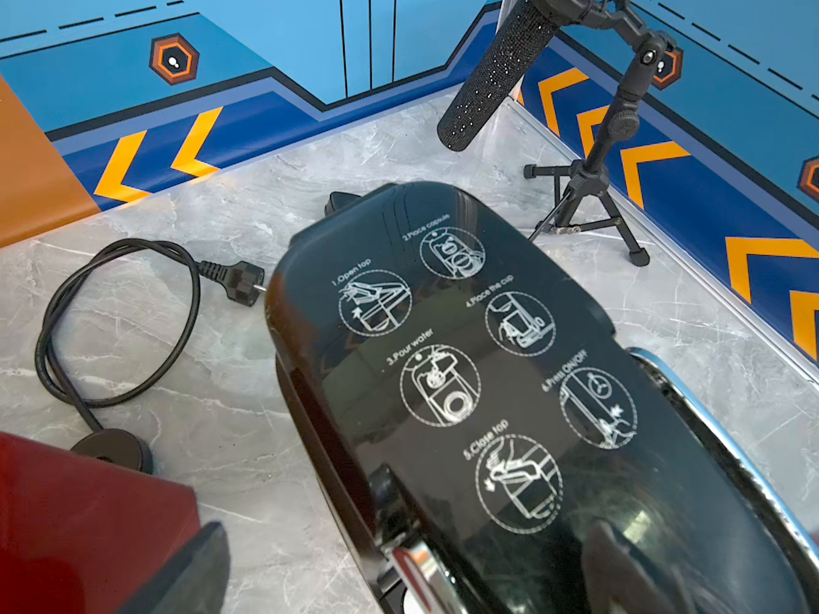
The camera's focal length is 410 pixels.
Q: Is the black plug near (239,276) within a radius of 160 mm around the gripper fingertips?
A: No.
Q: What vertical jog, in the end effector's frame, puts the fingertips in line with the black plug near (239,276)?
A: Down 59 mm.
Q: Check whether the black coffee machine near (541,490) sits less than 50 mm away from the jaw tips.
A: Yes.
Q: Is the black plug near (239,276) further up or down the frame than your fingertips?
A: Up.
